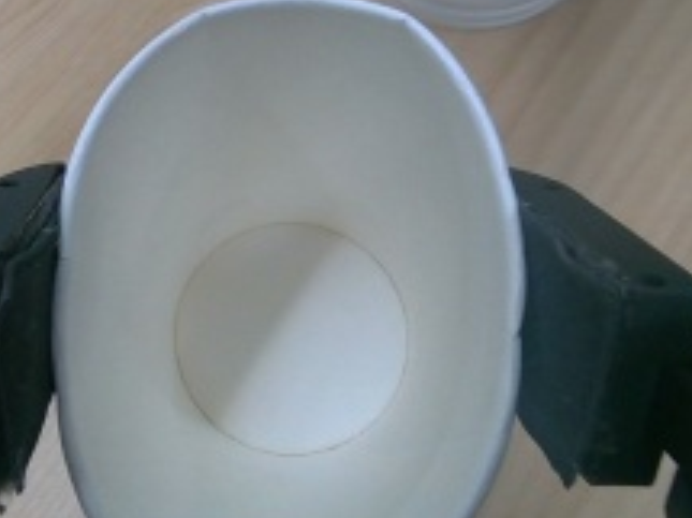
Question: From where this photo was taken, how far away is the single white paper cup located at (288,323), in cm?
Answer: Roughly 13.6 cm from the viewpoint.

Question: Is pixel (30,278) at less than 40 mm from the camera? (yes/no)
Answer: No

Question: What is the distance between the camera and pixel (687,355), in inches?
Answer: Maybe 3.2 in.

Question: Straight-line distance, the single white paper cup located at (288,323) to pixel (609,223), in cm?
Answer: About 6.3 cm apart.

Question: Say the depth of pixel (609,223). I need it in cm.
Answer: 9.5 cm, roughly.

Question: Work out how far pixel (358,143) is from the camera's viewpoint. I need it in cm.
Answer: Somewhere near 12.0 cm.

